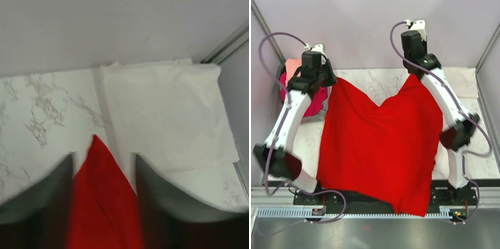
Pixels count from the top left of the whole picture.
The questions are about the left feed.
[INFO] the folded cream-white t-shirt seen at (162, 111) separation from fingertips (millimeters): 395
